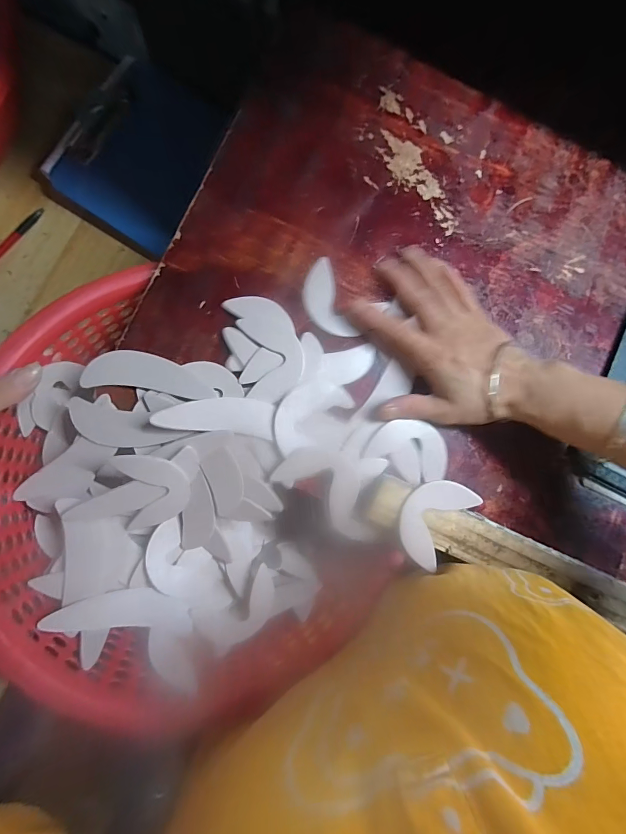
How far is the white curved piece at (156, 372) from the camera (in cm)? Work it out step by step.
Endpoints: (80, 376), (215, 393)
Real size ~ 10.0 cm
Apparent size = sqrt((215 - 80)**2 + (393 - 376)**2) = 136 px
Focal length ~ 390 px
Distance from the camera = focal length * real size / apparent size = 390 * 10.0 / 136 = 28.7 cm
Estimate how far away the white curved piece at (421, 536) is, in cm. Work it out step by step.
Endpoints: (462, 485), (411, 559)
Real size ~ 6.7 cm
Apparent size = sqrt((462 - 411)**2 + (559 - 485)**2) = 90 px
Distance from the camera = focal length * real size / apparent size = 390 * 6.7 / 90 = 29.0 cm
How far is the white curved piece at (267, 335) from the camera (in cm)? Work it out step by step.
Endpoints: (246, 296), (278, 401)
Real size ~ 8.3 cm
Apparent size = sqrt((278 - 246)**2 + (401 - 296)**2) = 110 px
Distance from the camera = focal length * real size / apparent size = 390 * 8.3 / 110 = 29.4 cm
